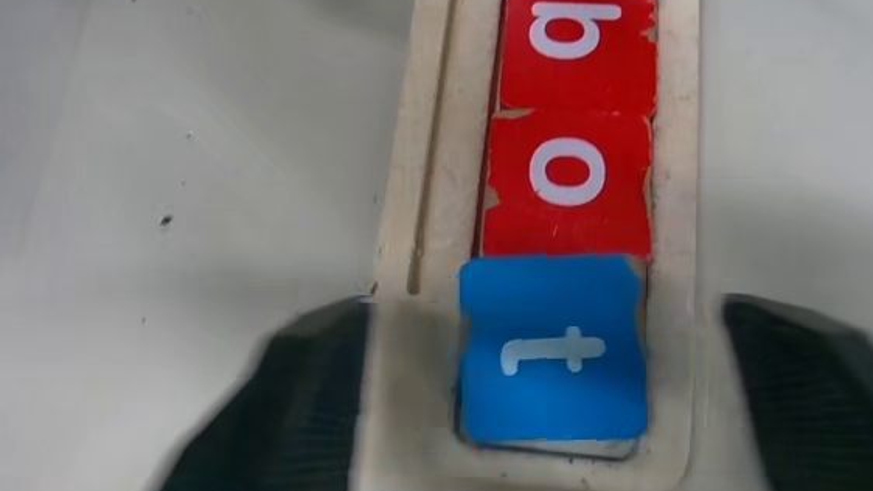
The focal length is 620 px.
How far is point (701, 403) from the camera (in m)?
0.11
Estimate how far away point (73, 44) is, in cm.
13.8
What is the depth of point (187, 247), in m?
0.12
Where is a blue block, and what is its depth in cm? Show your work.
Pixel: (553, 361)
Edges: (550, 259), (555, 440)
Apparent size = sqrt((555 - 550)**2 + (440 - 259)**2) = 181 px
Actual size ~ 2.9 cm
Depth = focal length * actual size / apparent size = 620 * 2.9 / 181 = 9.9 cm
